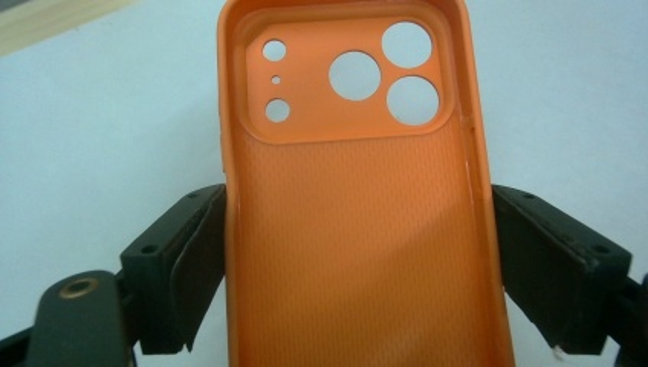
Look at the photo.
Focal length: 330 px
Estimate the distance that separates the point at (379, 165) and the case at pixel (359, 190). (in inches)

About 0.3 inches apart.

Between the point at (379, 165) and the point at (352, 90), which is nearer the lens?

The nearer one is the point at (379, 165).

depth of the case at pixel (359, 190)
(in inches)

Around 3.4 inches.

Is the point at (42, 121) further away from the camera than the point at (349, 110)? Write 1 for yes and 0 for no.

1

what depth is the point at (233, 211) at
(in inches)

Its depth is about 3.3 inches.

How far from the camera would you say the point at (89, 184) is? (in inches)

About 6.7 inches from the camera.

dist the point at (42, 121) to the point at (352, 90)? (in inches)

Best guess: 7.1 inches.

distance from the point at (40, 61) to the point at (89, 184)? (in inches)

The distance is about 4.3 inches.

